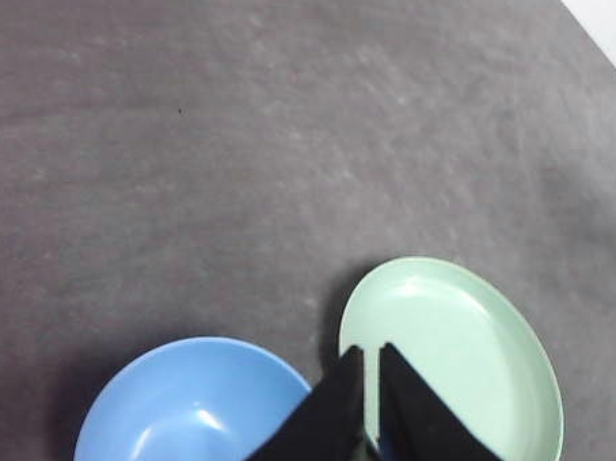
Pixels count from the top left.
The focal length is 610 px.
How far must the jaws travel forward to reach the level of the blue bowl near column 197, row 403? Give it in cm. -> around 20.2 cm
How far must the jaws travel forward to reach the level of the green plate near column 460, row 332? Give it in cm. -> around 35.2 cm
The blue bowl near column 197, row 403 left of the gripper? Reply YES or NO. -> YES
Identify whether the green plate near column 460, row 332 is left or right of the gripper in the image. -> right
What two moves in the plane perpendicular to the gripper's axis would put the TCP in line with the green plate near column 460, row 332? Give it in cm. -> right: 7.4 cm, down: 20.7 cm
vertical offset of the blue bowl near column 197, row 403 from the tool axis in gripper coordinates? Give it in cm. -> down: 16.4 cm
